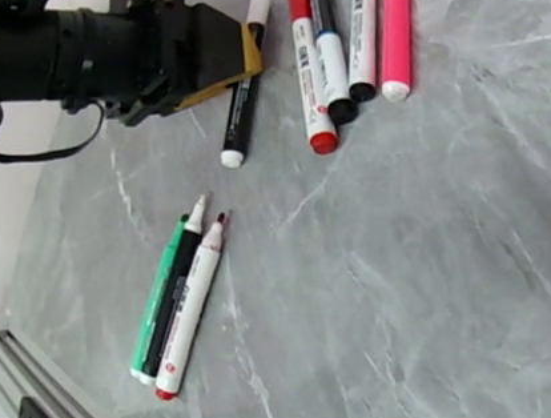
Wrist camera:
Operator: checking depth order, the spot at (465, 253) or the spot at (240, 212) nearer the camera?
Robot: spot at (465, 253)
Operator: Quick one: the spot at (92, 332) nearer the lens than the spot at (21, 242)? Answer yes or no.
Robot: Yes.
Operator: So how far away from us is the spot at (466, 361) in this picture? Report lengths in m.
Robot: 0.236
